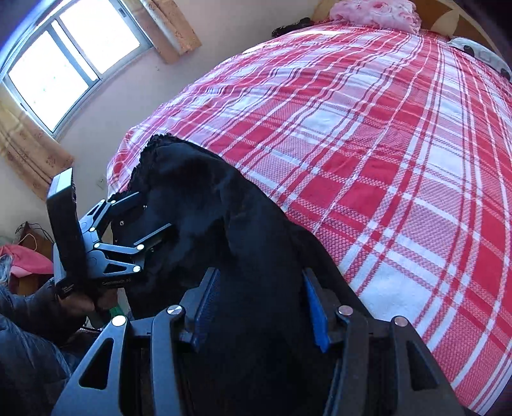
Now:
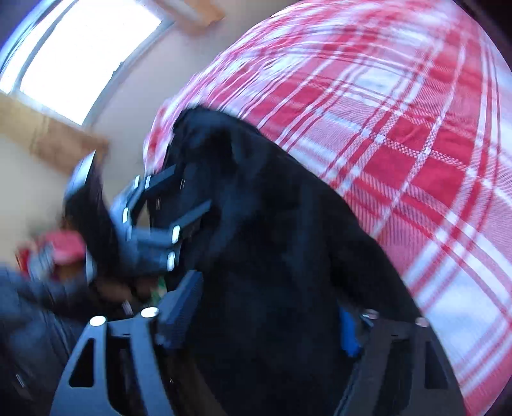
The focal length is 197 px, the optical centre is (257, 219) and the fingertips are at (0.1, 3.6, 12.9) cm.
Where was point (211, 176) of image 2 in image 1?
[174, 199]
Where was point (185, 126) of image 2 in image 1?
[156, 151]
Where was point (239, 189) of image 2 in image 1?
[199, 211]
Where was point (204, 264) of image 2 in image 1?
[164, 274]
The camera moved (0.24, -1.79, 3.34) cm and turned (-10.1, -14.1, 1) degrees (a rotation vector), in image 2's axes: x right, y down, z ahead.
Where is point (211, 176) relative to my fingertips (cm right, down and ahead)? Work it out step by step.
In image 1: (174, 199)
Lens distortion: too large to triangulate
Depth ≈ 20.2 cm
Right of the camera ≈ -4.9 cm
Down from the camera ≈ -4.6 cm
Offset = (right, down, depth) - fingertips = (-4.9, -4.6, 20.2) - (0.1, 3.6, 12.9) = (-5.0, -8.2, 7.3) cm
Is that point where the fingertips would close? no
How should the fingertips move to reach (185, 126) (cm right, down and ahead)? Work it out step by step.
In image 1: (156, 151)
Lens distortion: too large to triangulate
Depth ≈ 23.4 cm
Right of the camera ≈ -9.8 cm
Down from the camera ≈ -12.8 cm
Offset = (right, down, depth) - fingertips = (-9.8, -12.8, 23.4) - (0.1, 3.6, 12.9) = (-9.9, -16.4, 10.5) cm
Is that point where the fingertips would close? no
